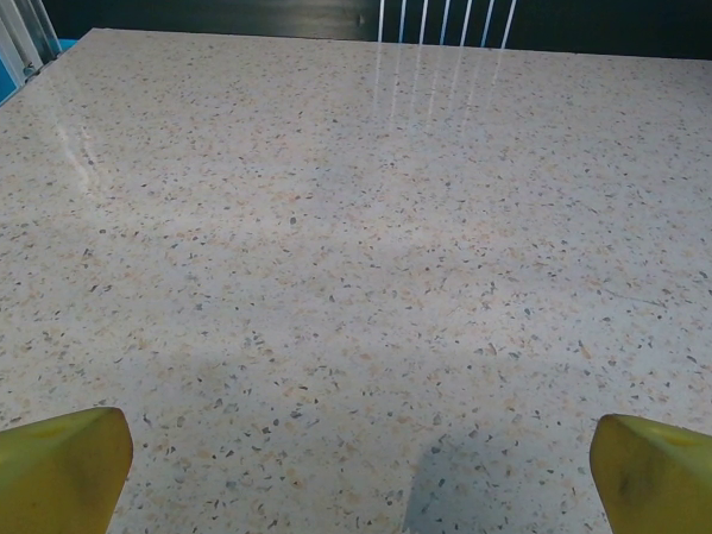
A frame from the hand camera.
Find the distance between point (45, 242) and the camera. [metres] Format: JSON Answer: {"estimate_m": 0.234}
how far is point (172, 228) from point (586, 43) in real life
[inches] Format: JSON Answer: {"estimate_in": 15.3}
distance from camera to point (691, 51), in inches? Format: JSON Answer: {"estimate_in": 16.1}
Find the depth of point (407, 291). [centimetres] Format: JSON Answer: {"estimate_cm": 21.9}
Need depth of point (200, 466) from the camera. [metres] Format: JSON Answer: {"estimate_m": 0.162}
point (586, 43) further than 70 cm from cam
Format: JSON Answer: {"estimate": false}
